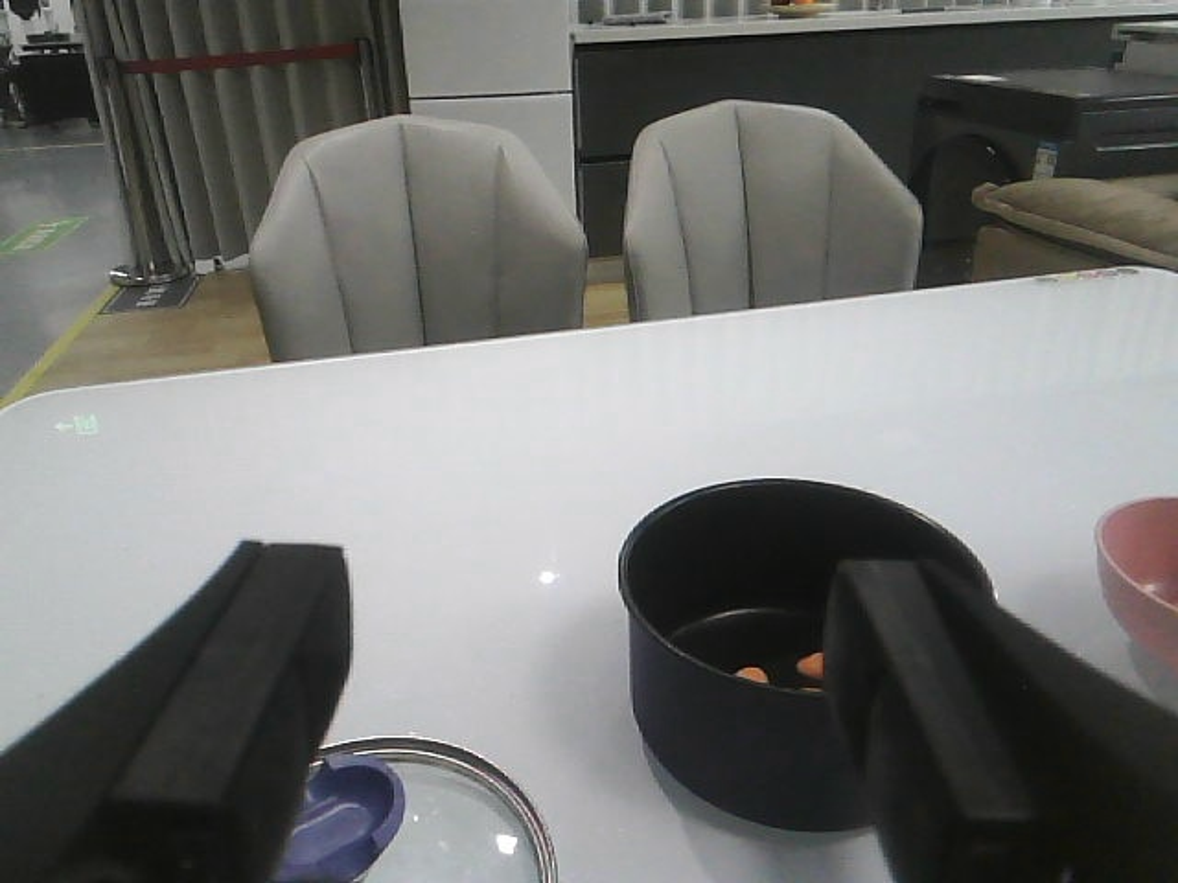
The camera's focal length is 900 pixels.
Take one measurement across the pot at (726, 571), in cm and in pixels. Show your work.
Real span ≈ 17.2 cm
Edges: (689, 789), (848, 488)
Span in pixels = √((848 − 689)² + (789 − 488)²) = 340 px
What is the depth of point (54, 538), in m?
0.64
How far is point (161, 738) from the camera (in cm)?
7.4
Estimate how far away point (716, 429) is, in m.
0.76
